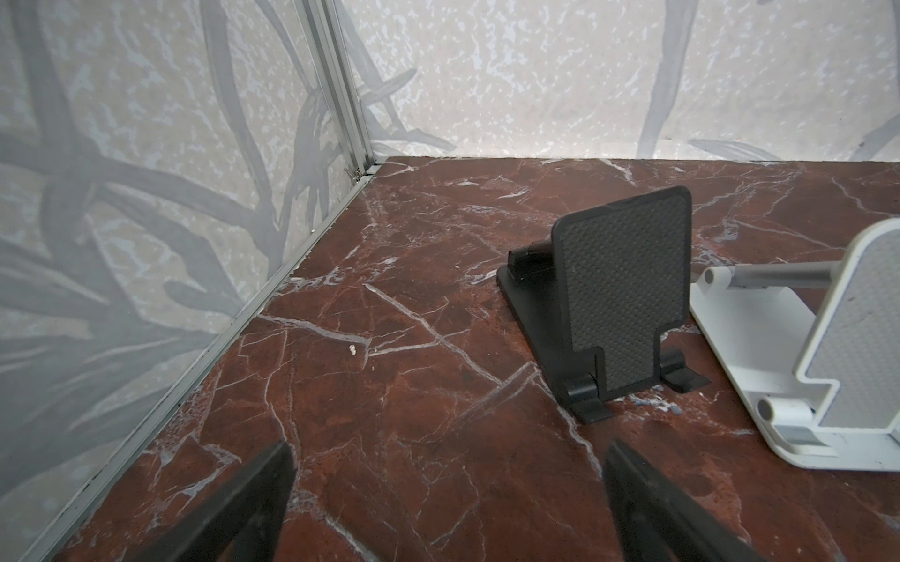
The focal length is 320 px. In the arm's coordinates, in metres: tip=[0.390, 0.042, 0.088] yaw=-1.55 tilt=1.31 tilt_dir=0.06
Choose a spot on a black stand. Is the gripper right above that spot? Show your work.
Black stand: at (595, 287)
Spot straight below the gripper: (466, 533)
Gap right in the image ≈ 0.069 m
Gap up in the image ≈ 0.071 m
Image right, in the arm's axes = (cos(yaw), sin(yaw)) = (cos(-1.55), sin(-1.55)) = (0.021, -1.000)
Image up, in the arm's axes = (-sin(yaw), cos(yaw)) = (1.000, 0.021)
Move = gap right × image right + gap up × image up = 0.069 × (0.021, -1.000) + 0.071 × (1.000, 0.021) = (0.072, -0.068) m
Target = tip + move = (0.390, 0.042) + (0.072, -0.068) = (0.462, -0.026) m
Length of the move = √(0.072² + (-0.068)²) = 0.099 m
Lined up (within 0.02 m)? 0.099 ≥ 0.02, so no
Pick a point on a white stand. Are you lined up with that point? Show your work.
White stand: at (813, 371)
Spot straight below the gripper: (466, 533)
Gap right in the image ≈ 0.154 m
Gap up in the image ≈ 0.038 m
Image right, in the arm's axes = (cos(yaw), sin(yaw)) = (cos(-1.55), sin(-1.55)) = (0.021, -1.000)
Image up, in the arm's axes = (-sin(yaw), cos(yaw)) = (1.000, 0.021)
Move = gap right × image right + gap up × image up = 0.154 × (0.021, -1.000) + 0.038 × (1.000, 0.021) = (0.041, -0.153) m
Target = tip + move = (0.390, 0.042) + (0.041, -0.153) = (0.431, -0.111) m
Length of the move = √(0.041² + (-0.153)²) = 0.158 m
Lined up (within 0.02 m)? 0.158 ≥ 0.02, so no
